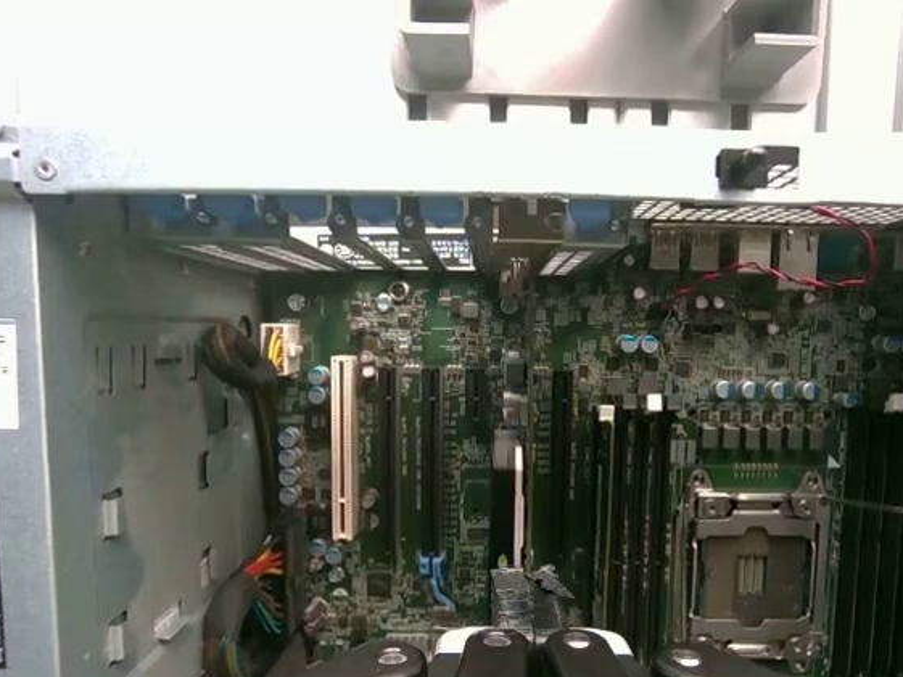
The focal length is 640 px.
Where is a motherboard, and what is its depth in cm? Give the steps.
Position in the image: (628, 426)
Edge pixels: (279, 472), (850, 460)
Apparent size = sqrt((850 - 279)^2 + (472 - 460)^2) = 571 px
Actual size: about 27.5 cm
Depth = focal length * actual size / apparent size = 640 * 27.5 / 571 = 30.8 cm
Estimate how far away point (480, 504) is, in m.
0.308
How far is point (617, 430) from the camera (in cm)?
29.9
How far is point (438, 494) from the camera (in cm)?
30.4
